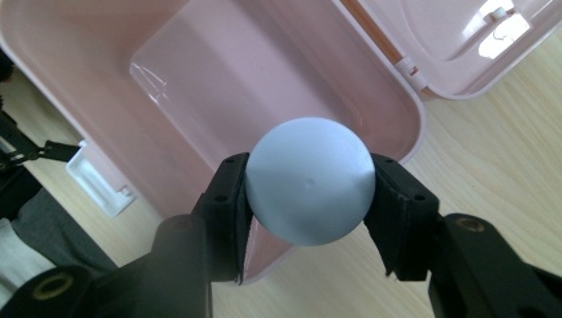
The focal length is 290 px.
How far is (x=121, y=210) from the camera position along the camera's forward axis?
18.5 cm

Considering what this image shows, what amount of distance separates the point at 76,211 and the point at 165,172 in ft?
0.552

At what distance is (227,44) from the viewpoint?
27.9cm

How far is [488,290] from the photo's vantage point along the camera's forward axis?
4.9 centimetres

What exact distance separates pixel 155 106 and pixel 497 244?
0.289 meters

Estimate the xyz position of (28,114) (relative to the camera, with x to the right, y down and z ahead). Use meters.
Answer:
(-0.257, -0.045, 0.291)

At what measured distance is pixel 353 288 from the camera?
12.03 inches

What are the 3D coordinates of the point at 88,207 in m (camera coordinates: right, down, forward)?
(-0.204, 0.052, 0.304)

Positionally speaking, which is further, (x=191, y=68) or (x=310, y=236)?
(x=191, y=68)

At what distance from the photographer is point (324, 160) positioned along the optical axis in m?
0.087

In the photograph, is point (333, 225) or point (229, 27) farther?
point (229, 27)

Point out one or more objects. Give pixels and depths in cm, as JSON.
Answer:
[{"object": "pale blue ball", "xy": [308, 180], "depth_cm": 8.6}]

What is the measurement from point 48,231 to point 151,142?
26.9cm

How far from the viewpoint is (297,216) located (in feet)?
0.281

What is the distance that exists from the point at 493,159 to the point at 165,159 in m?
0.310

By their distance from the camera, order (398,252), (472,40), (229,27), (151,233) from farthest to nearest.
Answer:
(151,233) > (229,27) > (472,40) > (398,252)

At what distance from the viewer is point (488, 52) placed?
178 mm

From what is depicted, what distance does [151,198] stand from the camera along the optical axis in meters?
0.173
